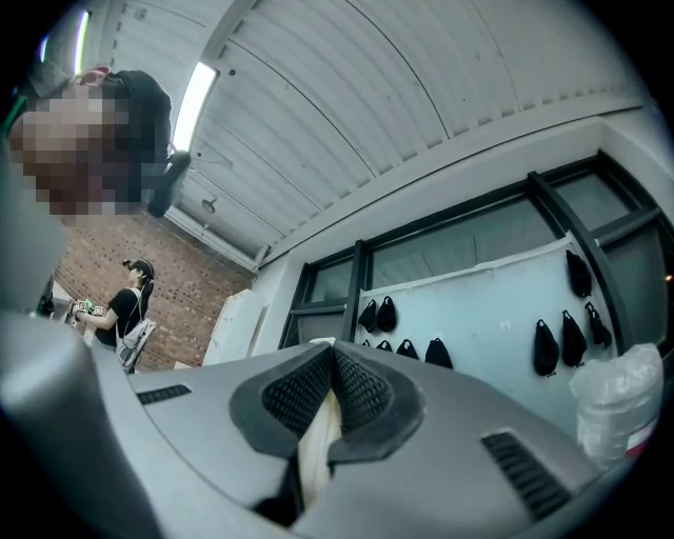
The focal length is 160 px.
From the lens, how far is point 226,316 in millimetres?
1724

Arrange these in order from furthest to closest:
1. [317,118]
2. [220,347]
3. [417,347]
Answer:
1. [220,347]
2. [317,118]
3. [417,347]

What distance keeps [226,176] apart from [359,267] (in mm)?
1866

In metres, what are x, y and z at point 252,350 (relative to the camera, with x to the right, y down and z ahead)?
(-0.860, 0.908, 1.432)

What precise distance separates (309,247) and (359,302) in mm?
987

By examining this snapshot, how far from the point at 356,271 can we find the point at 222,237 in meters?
2.558

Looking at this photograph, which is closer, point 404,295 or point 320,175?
point 404,295

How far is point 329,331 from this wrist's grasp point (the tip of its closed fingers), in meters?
1.519

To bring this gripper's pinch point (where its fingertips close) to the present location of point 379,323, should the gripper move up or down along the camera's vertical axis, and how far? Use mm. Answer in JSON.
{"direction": "down", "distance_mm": 379}

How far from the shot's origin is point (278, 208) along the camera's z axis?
1892mm

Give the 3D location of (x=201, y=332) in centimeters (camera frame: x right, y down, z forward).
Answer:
(-197.2, 102.3, 184.0)

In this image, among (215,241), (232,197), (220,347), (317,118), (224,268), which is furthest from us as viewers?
(224,268)

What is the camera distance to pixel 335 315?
1497 millimetres

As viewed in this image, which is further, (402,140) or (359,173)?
(359,173)

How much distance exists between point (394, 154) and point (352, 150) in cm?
36.4

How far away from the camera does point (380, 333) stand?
1076 mm

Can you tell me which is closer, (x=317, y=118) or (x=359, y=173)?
(x=317, y=118)

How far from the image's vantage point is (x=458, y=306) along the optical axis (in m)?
0.798

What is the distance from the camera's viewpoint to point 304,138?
3.802ft

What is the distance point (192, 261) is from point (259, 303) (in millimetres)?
1522

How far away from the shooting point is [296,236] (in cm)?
210.7

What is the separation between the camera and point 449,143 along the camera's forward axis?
91.4cm

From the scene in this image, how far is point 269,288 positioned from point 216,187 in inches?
60.40

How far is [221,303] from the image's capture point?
219.3 cm

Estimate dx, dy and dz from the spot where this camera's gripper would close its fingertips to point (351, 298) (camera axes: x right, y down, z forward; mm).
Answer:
(148, 242, 1202)

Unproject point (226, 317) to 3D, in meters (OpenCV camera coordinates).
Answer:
(-1.329, 0.669, 1.689)

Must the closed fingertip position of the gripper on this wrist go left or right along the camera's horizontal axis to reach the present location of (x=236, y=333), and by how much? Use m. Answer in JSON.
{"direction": "left", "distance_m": 0.962}
